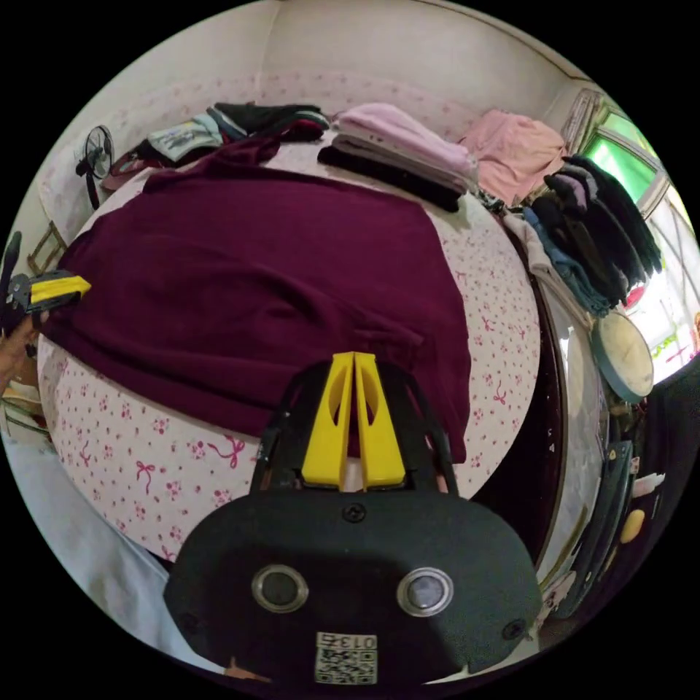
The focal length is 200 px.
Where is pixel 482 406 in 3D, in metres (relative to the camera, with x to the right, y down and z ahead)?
(0.169, 0.066, 0.228)

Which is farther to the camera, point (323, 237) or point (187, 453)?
point (323, 237)

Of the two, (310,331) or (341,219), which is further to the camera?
(341,219)

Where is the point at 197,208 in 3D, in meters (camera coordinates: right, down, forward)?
(-0.272, -0.259, 0.242)

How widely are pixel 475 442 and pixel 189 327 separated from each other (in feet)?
1.144

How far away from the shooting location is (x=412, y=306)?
0.247 meters

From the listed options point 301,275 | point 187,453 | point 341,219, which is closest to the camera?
point 187,453

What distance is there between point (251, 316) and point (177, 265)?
14.1 cm

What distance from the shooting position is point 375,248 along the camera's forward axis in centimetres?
27.7

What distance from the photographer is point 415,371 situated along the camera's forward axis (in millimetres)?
213

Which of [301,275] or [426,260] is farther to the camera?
[426,260]

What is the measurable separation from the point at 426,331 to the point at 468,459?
162 mm

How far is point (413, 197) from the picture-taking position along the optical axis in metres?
0.403

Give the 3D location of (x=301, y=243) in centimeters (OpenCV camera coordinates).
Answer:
(-6.9, -15.3, 25.1)

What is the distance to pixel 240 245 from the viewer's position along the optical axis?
229 millimetres

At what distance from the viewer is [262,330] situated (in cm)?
18.6

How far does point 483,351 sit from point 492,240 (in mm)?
397

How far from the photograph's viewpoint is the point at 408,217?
0.332 meters

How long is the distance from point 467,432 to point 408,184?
0.544 meters

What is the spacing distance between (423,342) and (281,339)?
154mm

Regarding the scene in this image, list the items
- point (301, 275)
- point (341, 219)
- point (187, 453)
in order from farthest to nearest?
1. point (341, 219)
2. point (301, 275)
3. point (187, 453)

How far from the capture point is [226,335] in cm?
17.8

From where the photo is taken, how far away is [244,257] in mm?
222
